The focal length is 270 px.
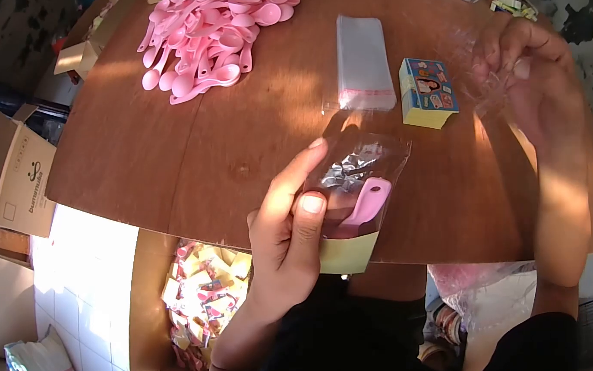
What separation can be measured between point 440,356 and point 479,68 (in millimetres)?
1222

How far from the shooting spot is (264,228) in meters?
0.18

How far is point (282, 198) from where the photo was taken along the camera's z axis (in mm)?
173

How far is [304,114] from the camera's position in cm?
34.9

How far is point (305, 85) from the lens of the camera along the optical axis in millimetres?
362

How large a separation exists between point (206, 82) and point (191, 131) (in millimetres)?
77

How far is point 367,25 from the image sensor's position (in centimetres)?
38.4

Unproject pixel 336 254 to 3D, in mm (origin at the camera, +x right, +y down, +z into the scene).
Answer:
(35, 61, 230)

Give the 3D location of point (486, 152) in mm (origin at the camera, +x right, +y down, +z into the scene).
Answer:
(285, -49, 328)

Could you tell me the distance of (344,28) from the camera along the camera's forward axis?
38.2 centimetres

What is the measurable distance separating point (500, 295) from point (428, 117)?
1.352 ft

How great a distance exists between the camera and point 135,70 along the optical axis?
15.60 inches

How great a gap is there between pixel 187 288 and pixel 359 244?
85.4cm

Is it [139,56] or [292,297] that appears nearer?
[292,297]

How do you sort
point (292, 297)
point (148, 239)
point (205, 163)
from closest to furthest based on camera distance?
point (292, 297)
point (205, 163)
point (148, 239)

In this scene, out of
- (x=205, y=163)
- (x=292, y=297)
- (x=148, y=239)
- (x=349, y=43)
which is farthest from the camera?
(x=148, y=239)

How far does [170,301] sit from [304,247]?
93.1 centimetres

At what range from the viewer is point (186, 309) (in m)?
0.87

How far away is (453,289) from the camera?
1.672ft

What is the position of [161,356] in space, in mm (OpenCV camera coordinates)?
(-589, 686, 832)

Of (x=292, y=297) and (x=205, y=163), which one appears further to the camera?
(x=205, y=163)

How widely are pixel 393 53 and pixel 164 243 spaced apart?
0.95 metres
